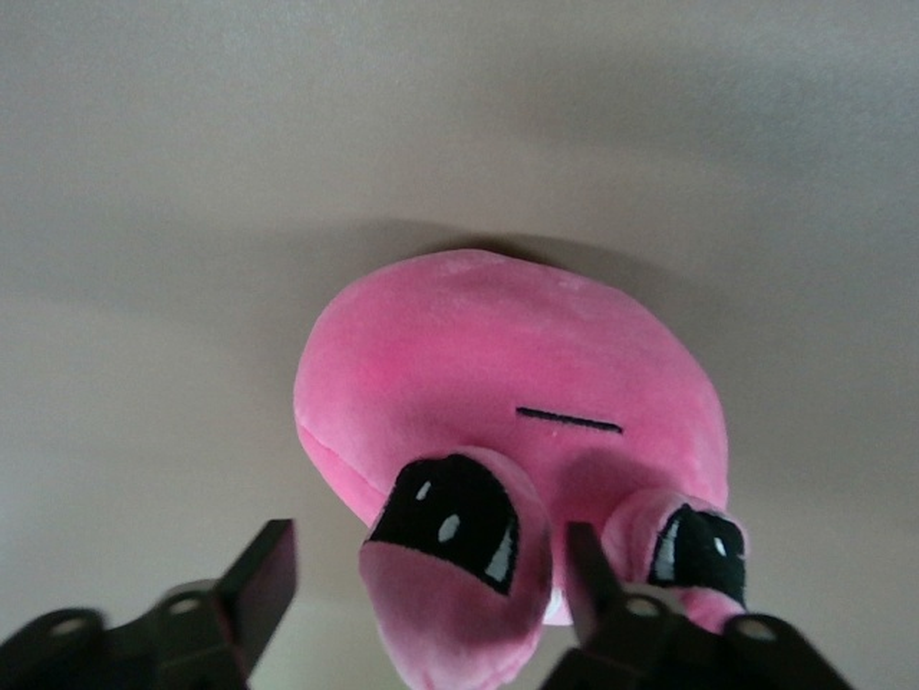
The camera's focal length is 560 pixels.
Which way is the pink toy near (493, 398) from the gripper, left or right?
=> right
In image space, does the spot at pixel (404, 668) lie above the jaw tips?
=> no
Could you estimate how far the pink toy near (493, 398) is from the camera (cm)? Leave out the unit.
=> 17.4
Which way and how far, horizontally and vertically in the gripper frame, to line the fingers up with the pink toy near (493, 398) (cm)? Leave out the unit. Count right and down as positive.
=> [1.9, -4.6]
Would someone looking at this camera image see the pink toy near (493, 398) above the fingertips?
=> yes
